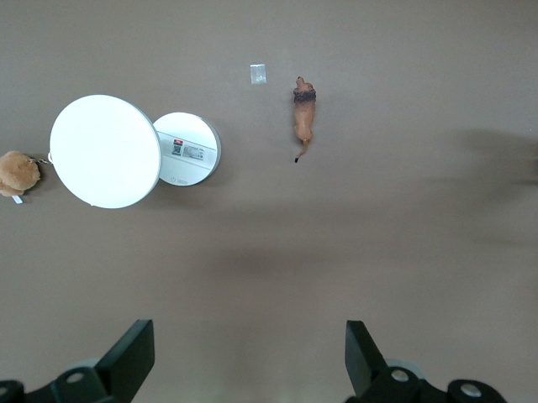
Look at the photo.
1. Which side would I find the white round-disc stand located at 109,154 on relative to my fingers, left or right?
left
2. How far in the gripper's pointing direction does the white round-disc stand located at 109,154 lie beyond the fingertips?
about 0.181 m
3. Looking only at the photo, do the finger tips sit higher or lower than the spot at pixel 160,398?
higher
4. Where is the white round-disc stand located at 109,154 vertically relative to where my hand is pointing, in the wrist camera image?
0.099 m up
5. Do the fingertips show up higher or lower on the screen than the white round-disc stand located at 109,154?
lower
